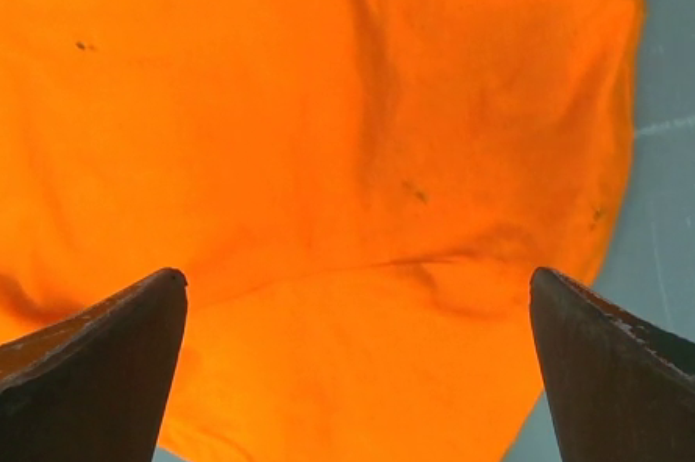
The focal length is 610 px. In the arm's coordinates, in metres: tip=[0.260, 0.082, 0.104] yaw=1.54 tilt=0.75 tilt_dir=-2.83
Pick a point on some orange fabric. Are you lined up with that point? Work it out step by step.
Orange fabric: pixel (303, 63)
Spot straight below the gripper: (427, 211)
Offset right in the image ≈ -0.049 m
Offset up in the image ≈ 0.055 m
Image right, in the arm's axes = (cos(yaw), sin(yaw)) = (cos(1.54), sin(1.54)) = (0.031, 1.000)
Image up, in the arm's axes = (-sin(yaw), cos(yaw)) = (-1.000, 0.031)
Move = offset right · image right + offset up · image up = -0.049 · (0.031, 1.000) + 0.055 · (-1.000, 0.031) = (-0.057, -0.047) m
Goal = tip + move = (0.260, 0.082) + (-0.057, -0.047) = (0.203, 0.035) m
Length of the move = √((-0.057)² + (-0.047)²) = 0.074 m
Lined up (within 0.02 m)? 0.074 ≥ 0.02, so no
